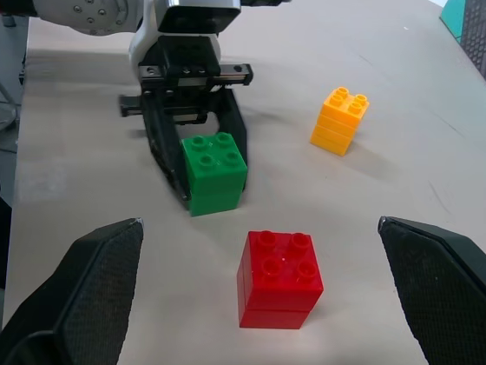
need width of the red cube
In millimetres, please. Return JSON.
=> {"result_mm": 40}
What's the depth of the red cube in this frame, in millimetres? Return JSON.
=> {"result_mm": 145}
